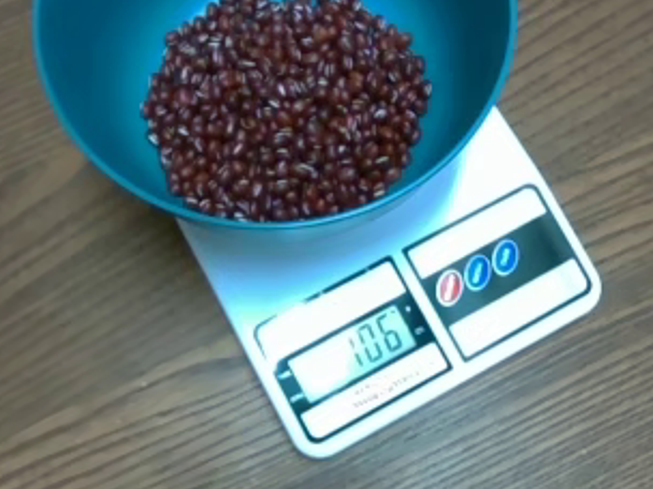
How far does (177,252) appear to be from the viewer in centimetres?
32.9

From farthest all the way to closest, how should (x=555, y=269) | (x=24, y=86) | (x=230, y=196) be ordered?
(x=24, y=86)
(x=555, y=269)
(x=230, y=196)

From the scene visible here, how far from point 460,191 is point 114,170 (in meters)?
0.153

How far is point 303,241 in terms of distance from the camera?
0.306 metres

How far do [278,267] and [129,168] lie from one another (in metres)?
0.075

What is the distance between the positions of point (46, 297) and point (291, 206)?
0.418 ft

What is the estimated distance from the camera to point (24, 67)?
36.2cm

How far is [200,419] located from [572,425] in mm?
164

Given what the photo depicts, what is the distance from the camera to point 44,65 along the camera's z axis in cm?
24.1

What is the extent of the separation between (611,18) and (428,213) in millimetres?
156

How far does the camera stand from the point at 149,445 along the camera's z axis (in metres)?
0.301

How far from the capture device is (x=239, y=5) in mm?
318

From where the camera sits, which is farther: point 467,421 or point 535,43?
point 535,43

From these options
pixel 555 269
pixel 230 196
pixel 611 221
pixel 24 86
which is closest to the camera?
pixel 230 196

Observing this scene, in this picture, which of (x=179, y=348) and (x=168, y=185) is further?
(x=179, y=348)

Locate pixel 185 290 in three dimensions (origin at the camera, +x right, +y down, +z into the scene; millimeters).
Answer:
(-64, 22, 323)

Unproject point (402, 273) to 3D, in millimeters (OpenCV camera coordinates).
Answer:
(33, 13, 303)

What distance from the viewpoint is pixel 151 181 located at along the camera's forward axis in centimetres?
27.8

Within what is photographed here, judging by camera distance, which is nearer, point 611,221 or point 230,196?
point 230,196

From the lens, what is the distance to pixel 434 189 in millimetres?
312

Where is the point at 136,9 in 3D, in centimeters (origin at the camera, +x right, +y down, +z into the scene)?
(-7.9, -9.8, 30.2)

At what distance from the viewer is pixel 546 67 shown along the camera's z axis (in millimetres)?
357
